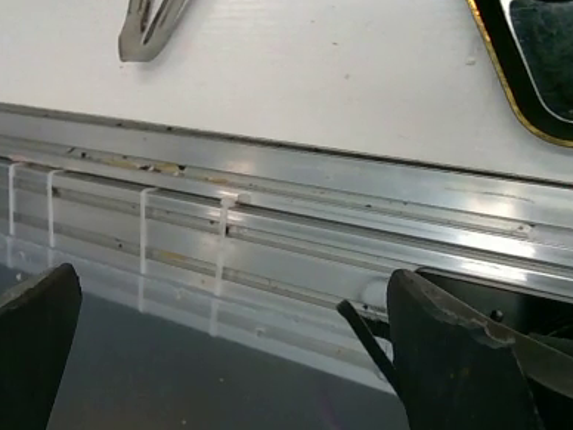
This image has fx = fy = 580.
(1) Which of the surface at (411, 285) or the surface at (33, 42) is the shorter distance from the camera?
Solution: surface at (411, 285)
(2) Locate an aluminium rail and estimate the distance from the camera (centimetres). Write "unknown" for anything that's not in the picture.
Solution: (374, 209), 33.4 cm
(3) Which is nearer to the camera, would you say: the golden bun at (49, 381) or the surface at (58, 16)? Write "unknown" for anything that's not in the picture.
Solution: unknown
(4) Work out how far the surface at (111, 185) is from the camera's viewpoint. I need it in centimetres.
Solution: 42.8
